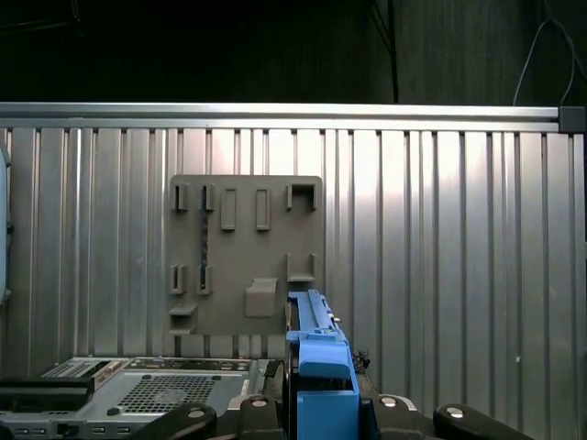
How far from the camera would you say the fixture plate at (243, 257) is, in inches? Approx. 19.4 in.
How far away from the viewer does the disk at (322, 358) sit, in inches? Approx. 4.9 in.
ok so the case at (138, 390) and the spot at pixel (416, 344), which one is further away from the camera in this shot The spot at pixel (416, 344).
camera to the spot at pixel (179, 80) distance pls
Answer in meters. Approx. 1.348 m.
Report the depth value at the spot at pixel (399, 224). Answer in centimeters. Approx. 50.8 cm.
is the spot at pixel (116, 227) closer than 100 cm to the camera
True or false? True.
